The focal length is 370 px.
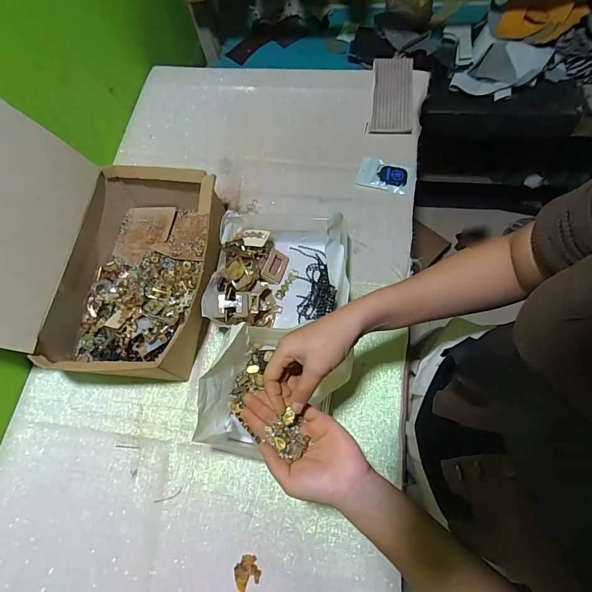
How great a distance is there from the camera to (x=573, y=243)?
297 mm

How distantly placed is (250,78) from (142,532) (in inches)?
32.91

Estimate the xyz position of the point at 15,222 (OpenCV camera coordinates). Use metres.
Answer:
(-0.389, -0.102, 0.509)

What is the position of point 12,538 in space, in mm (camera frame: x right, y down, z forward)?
(-393, 336, 508)

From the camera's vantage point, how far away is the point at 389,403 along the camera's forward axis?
0.536 m

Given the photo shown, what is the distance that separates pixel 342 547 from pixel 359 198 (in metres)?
0.541

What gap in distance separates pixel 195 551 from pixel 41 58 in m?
0.772

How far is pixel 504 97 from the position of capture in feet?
2.745

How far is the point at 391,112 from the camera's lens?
0.703 metres

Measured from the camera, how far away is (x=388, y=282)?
0.607 metres

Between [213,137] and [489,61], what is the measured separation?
2.114 ft

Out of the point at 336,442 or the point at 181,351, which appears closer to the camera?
the point at 336,442

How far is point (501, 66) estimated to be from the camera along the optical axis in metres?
0.829

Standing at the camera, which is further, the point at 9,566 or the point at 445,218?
the point at 445,218

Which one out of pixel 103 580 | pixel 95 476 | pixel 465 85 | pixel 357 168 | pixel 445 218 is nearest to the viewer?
pixel 103 580

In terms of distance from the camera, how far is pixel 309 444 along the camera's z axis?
15.32 inches

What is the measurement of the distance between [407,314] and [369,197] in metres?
0.345

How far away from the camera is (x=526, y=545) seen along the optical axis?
218 millimetres

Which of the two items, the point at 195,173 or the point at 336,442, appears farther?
the point at 195,173

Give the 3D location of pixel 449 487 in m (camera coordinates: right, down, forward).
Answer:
(0.154, 0.192, 0.368)

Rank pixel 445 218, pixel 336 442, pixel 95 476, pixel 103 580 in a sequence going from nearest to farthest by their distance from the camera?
pixel 336 442 → pixel 103 580 → pixel 95 476 → pixel 445 218

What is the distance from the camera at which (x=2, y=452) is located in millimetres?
551

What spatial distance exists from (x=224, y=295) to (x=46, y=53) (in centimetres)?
48.7
